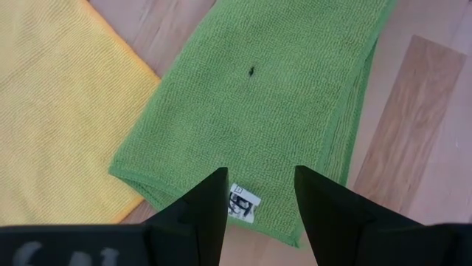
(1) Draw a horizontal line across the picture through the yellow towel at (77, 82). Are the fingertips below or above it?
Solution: In the picture, the fingertips are below the yellow towel at (77, 82).
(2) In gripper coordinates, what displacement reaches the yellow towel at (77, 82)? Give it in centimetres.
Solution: It's 14.1 centimetres to the left, 3.0 centimetres up and 9.9 centimetres forward in the gripper's frame.
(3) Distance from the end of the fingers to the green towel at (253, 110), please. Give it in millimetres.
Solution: 87 millimetres in a straight line.
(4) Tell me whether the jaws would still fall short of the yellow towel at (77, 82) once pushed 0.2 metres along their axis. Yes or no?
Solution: no
